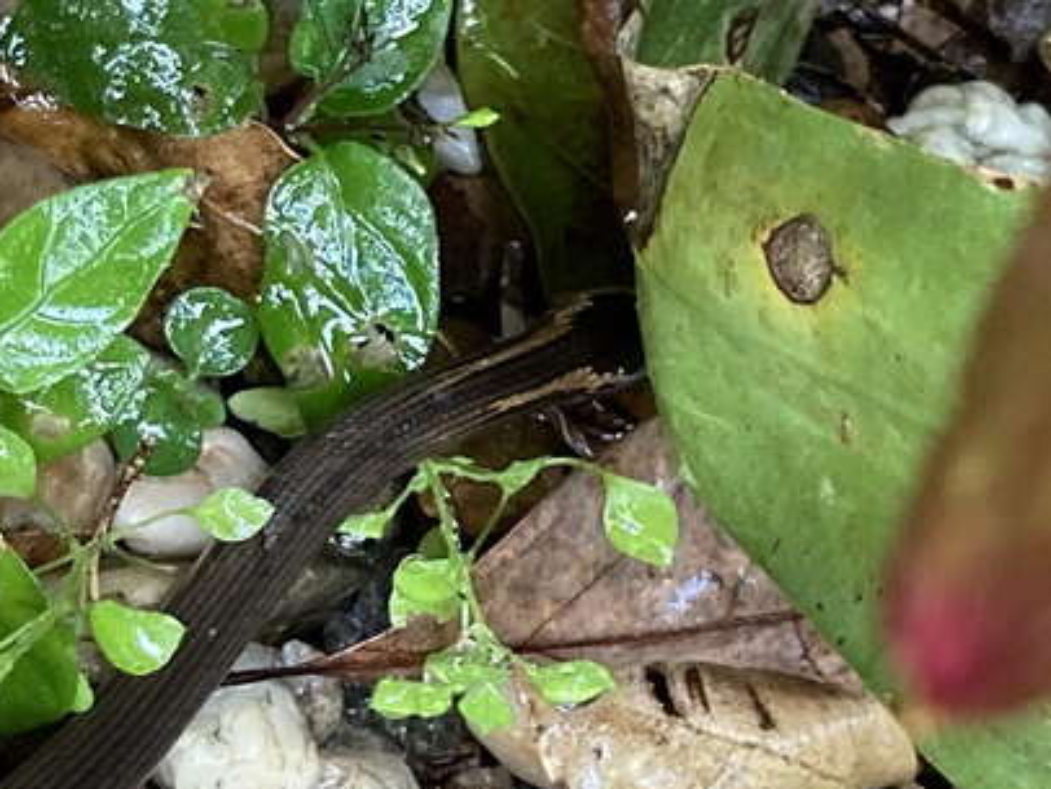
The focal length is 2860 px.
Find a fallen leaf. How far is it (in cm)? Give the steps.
Pixel: (640, 591)
Endpoints: (498, 544), (855, 676)
Size in pixels = √((855 - 498)² + (676 - 544)²) = 381 px
Physical size ≈ 5.7 cm
Depth = focal length · physical size / size in pixels = 2860 · 5.7 / 381 = 42.8 cm
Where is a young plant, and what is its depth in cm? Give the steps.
Pixel: (462, 606)
Endpoints: (374, 707), (622, 477)
Size in pixels = √((622 - 374)² + (707 - 477)²) = 338 px
Physical size ≈ 4.6 cm
Depth = focal length · physical size / size in pixels = 2860 · 4.6 / 338 = 38.9 cm
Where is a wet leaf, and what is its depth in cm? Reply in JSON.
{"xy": [837, 376], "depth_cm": 37.2}
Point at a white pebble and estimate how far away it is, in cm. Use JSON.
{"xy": [242, 754], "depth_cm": 41.5}
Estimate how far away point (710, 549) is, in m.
0.43
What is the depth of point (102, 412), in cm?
39.9
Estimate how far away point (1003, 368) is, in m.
0.18
